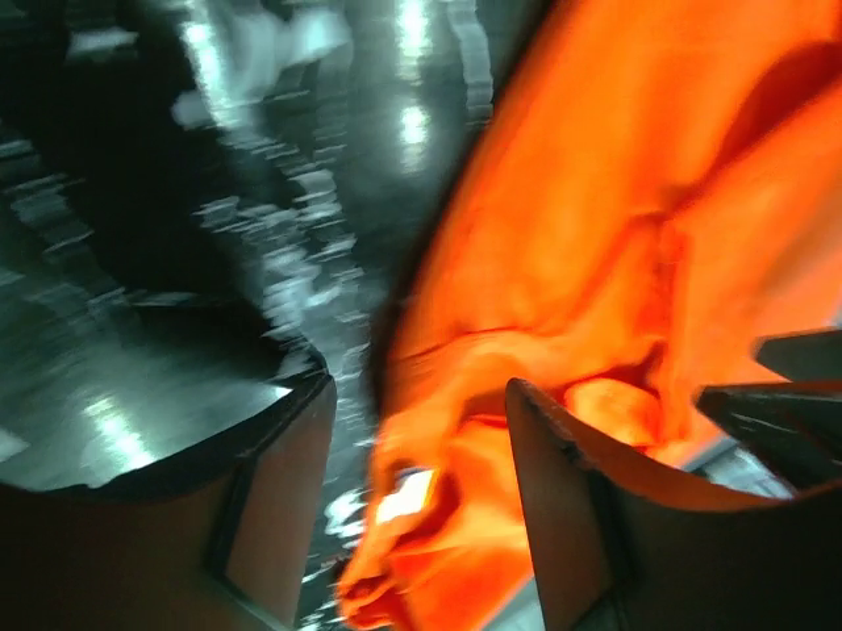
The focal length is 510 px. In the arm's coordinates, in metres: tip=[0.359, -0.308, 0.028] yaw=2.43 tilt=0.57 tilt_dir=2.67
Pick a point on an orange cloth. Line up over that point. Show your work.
Orange cloth: pixel (641, 224)
Spot straight below the gripper: (394, 359)
Error right in the picture ≈ 0.091 m
Error up in the picture ≈ 0.024 m
Picture right, in the arm's axes = (cos(yaw), sin(yaw)) = (cos(2.43), sin(2.43)) = (-0.757, 0.653)
Picture up, in the arm's axes = (-sin(yaw), cos(yaw)) = (-0.653, -0.757)
Move = error right × picture right + error up × picture up = 0.091 × (-0.757, 0.653) + 0.024 × (-0.653, -0.757) = (-0.085, 0.041) m
Goal = tip + move = (0.359, -0.308) + (-0.085, 0.041) = (0.274, -0.267) m
Length of the move = √((-0.085)² + 0.041²) = 0.094 m
Lined up already (within 0.02 m)? 0.094 ≥ 0.02, so no
